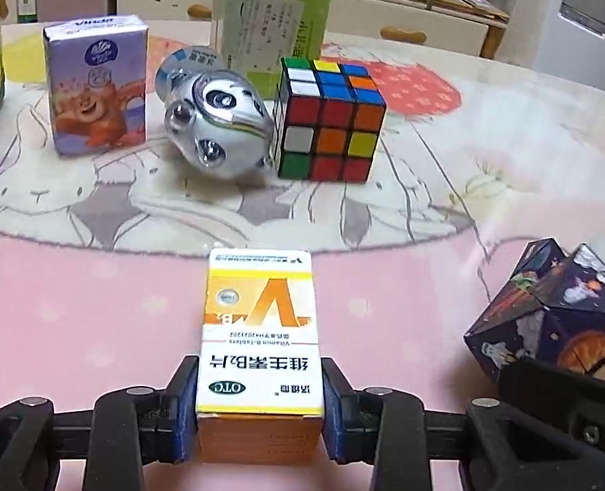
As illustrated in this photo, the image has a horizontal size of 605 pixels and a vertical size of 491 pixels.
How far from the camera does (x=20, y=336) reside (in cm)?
15.3

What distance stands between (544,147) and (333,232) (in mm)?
240

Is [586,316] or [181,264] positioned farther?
[181,264]

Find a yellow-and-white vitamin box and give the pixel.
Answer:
(259, 335)

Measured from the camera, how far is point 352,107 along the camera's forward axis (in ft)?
0.736

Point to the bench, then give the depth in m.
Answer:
(584, 177), 0.340 m

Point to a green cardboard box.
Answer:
(271, 25)

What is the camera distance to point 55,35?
0.192m

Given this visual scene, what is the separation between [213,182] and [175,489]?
0.488 ft

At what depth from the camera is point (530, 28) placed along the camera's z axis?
1.206 meters

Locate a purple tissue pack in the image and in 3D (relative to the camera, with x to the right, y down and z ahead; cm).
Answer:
(97, 88), at (-9.8, -7.8, 21.7)

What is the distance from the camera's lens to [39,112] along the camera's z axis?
26.7 centimetres

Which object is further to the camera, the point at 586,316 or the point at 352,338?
the point at 352,338

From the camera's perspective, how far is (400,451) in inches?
3.07

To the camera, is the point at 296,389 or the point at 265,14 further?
the point at 265,14

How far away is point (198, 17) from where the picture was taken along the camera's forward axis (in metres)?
1.155

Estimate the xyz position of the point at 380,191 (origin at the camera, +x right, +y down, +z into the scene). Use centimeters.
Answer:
(4.1, -2.9, 25.9)

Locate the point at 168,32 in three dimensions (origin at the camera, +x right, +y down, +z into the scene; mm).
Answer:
(-117, -193, 403)

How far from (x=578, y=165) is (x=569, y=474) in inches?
14.09

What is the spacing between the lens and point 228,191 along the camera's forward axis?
0.768ft

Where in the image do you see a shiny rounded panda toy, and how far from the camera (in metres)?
(221, 130), 0.210 metres

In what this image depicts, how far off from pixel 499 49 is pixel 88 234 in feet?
4.572
